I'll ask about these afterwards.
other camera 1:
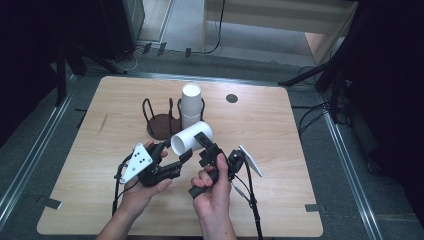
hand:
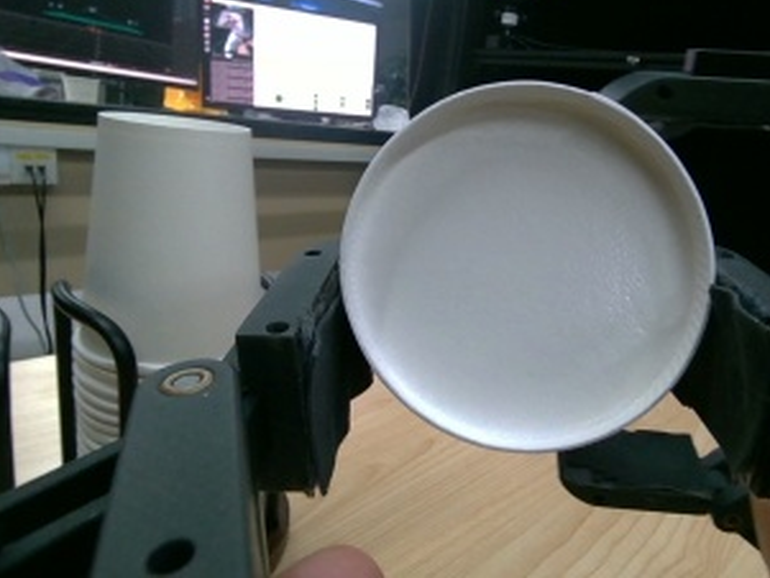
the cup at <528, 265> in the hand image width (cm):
6
